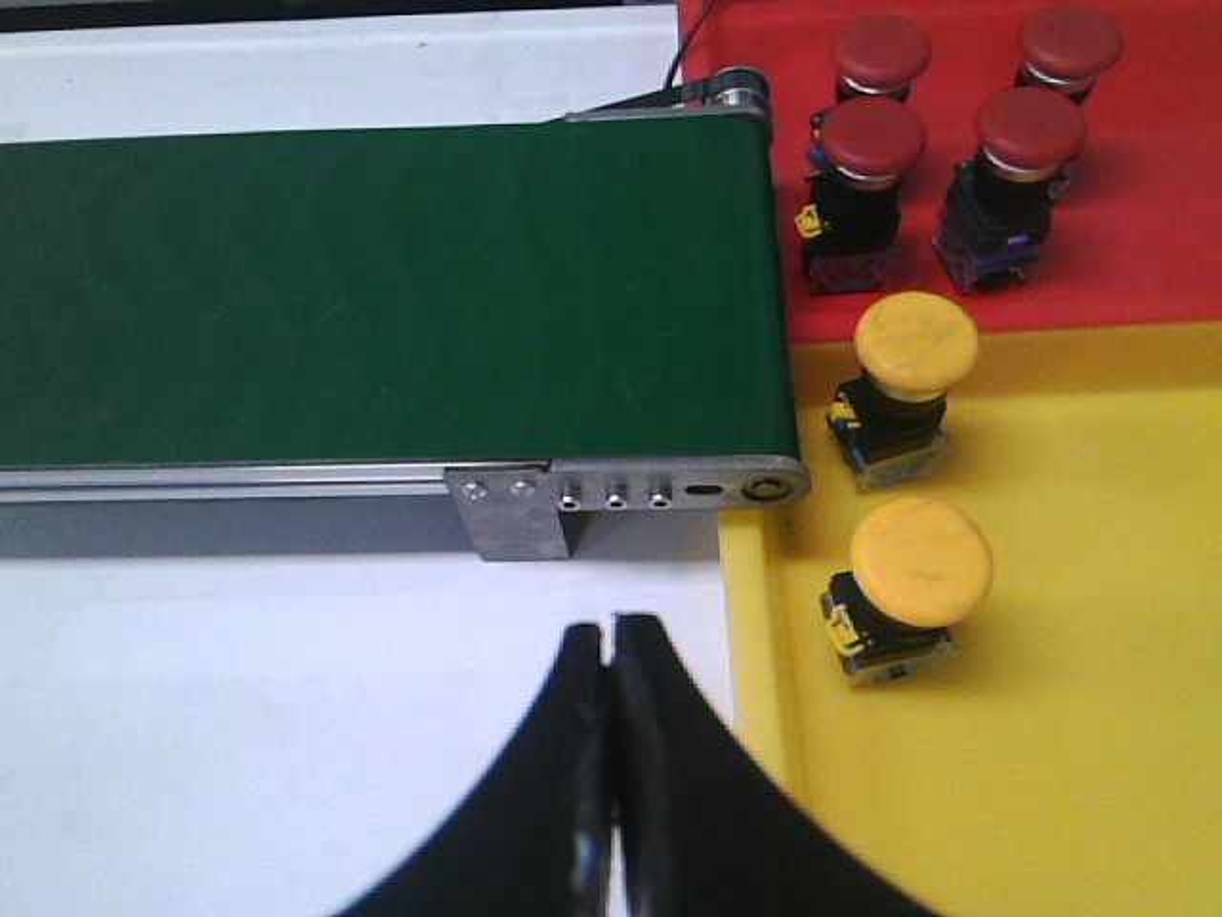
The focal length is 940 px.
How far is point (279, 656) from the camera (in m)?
0.341
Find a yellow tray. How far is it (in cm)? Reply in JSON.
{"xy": [1028, 778], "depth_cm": 30.2}
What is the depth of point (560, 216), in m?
0.343
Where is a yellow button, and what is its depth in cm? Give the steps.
Pixel: (923, 558)
Edges: (876, 605), (965, 516)
Size in pixels = √((965 − 876)² + (605 − 516)²) = 126 px
Physical size ≈ 3.7 cm
Distance = focal length × physical size / size in pixels = 940 × 3.7 / 126 = 27.6 cm
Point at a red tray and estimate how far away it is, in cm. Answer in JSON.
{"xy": [1135, 243], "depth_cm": 40.4}
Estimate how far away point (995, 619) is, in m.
0.328
